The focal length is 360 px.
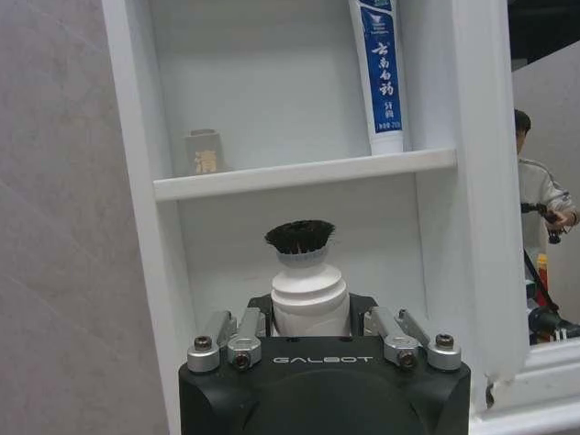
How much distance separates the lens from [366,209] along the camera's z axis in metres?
0.369

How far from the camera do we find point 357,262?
1.226 feet

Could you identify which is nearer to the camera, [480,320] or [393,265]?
[480,320]

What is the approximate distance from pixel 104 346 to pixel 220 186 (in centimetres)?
21.8

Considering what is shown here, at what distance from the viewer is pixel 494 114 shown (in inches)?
10.56

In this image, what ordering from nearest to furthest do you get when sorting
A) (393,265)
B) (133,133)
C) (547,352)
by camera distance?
(133,133) → (547,352) → (393,265)

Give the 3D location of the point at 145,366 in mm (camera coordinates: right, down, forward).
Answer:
(-145, 150, 359)

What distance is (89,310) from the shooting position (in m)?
0.350

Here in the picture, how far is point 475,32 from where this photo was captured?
263 mm

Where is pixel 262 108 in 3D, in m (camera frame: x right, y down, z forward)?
(-0.026, -0.105, 0.350)

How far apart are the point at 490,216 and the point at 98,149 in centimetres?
34.6

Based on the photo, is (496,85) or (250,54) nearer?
(496,85)

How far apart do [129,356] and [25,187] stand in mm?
190

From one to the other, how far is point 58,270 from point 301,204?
0.244 meters

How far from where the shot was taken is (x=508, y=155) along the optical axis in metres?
0.273

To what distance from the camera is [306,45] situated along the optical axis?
0.351 meters

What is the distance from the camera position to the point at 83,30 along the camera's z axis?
0.330 metres

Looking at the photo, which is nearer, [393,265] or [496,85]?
[496,85]

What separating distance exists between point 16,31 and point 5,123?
3.25 inches

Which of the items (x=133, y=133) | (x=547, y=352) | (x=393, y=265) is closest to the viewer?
(x=133, y=133)

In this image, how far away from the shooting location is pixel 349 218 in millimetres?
369

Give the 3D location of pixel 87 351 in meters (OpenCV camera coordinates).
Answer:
(-0.201, 0.133, 0.354)

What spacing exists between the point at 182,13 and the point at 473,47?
9.97 inches
